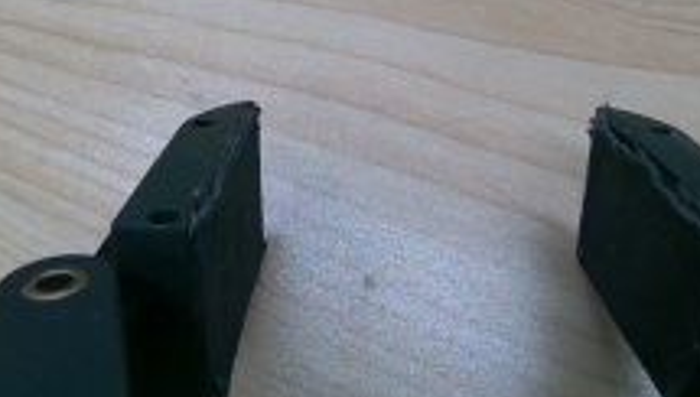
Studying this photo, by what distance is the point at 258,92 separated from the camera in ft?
0.41

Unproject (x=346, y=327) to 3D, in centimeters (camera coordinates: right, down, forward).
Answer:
(0.0, 1.8, 10.2)

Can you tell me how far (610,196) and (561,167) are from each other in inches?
1.17

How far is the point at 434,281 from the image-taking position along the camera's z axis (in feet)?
0.35

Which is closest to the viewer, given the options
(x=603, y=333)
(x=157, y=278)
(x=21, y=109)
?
(x=157, y=278)

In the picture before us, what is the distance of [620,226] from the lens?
85 millimetres

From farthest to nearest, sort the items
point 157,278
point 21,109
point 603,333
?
1. point 21,109
2. point 603,333
3. point 157,278

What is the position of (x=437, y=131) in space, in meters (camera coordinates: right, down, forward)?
(0.015, -0.011, 0.120)

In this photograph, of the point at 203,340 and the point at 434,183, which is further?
the point at 434,183

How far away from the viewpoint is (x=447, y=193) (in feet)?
0.37

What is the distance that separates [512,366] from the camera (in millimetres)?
99

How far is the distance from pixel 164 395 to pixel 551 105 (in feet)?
0.27

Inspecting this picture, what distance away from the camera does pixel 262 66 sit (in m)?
0.13

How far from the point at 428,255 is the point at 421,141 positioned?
0.070ft

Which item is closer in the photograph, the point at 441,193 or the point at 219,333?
the point at 219,333

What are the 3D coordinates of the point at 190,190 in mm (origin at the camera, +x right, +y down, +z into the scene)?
(-16, -1, 72)

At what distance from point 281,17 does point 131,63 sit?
29mm

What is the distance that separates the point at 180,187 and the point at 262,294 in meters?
0.04

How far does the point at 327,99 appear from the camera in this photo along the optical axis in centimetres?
12.4

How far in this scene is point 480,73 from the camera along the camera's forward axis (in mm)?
127

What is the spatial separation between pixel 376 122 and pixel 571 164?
33mm

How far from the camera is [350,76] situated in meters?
0.13

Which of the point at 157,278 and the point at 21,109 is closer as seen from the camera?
the point at 157,278
